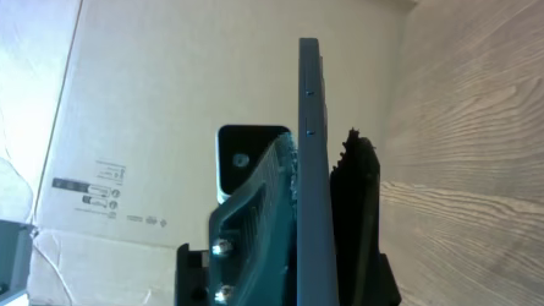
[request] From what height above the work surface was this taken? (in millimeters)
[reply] The camera is at 251 mm.
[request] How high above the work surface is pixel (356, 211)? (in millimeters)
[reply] Its height is 219 mm.
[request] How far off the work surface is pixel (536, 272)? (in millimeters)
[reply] Its height is 0 mm.
